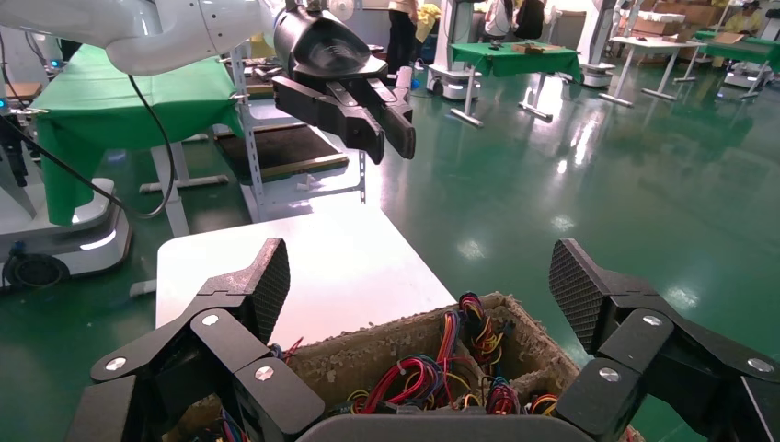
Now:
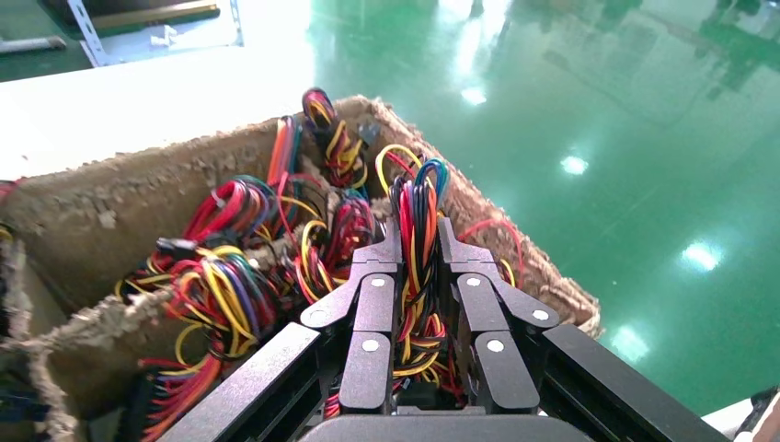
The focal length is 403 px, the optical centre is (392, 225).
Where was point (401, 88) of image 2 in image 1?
[496, 225]
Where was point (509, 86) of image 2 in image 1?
[603, 225]
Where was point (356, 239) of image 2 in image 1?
[504, 413]
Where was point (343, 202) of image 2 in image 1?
[496, 387]
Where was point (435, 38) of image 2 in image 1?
[526, 178]
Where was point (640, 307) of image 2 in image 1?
out of view
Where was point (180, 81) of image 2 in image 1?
[331, 234]
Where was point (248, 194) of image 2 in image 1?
[427, 371]
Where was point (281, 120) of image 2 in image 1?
[447, 314]
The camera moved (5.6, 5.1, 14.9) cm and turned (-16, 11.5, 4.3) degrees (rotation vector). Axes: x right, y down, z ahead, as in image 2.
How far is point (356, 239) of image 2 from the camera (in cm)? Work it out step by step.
In image 1: (504, 413)
Lens distortion: small
Corrected for the turn = (504, 413) rotated by (16, -11.5, -4.3) degrees = (423, 280)
Disparity in x = 423 - 356 = 67 px
Pixels from centre = 423 - 392 = 31 px
Depth = (focal length * move right - pixels from centre * move ahead) / disparity = (403 * 5.6 - 31 * 14.9) / 67 = (2256.8 - 461.9) / 67 = 1794.9 / 67 = 26.8 cm
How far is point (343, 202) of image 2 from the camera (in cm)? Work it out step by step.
In image 1: (496, 387)
Lens distortion: small
Corrected for the turn = (496, 387) rotated by (16, -11.5, -4.3) degrees = (415, 259)
Disparity in x = 415 - 343 = 72 px
Pixels from centre = 415 - 392 = 23 px
Depth = (focal length * move right - pixels from centre * move ahead) / disparity = (403 * 5.6 - 23 * 14.9) / 72 = (2256.8 - 342.7) / 72 = 1914.1 / 72 = 26.6 cm
